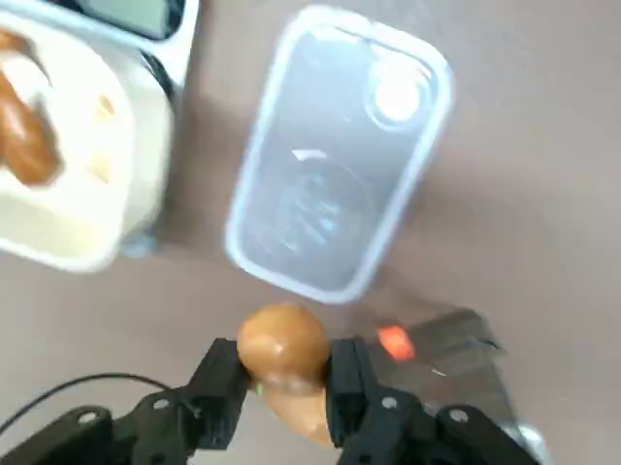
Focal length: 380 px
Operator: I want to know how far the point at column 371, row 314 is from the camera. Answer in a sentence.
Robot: The z-distance from the camera to the point at column 371, row 314 is 29.7 centimeters.
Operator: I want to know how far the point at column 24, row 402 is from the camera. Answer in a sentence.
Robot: The z-distance from the camera to the point at column 24, row 402 is 39.5 centimeters.
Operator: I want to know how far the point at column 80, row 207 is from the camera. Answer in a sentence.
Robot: The z-distance from the camera to the point at column 80, row 207 is 25.5 centimeters.
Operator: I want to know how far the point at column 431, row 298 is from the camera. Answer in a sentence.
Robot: The z-distance from the camera to the point at column 431, row 298 is 28.4 centimeters.
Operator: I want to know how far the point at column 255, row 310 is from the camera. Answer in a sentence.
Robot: The z-distance from the camera to the point at column 255, row 310 is 31.2 centimeters.
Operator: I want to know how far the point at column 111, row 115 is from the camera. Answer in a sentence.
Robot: The z-distance from the camera to the point at column 111, row 115 is 22.9 centimeters.
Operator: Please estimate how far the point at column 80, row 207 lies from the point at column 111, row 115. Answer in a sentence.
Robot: Measured in 3D, the distance from the point at column 80, row 207 to the point at column 111, row 115 is 7.0 centimeters.
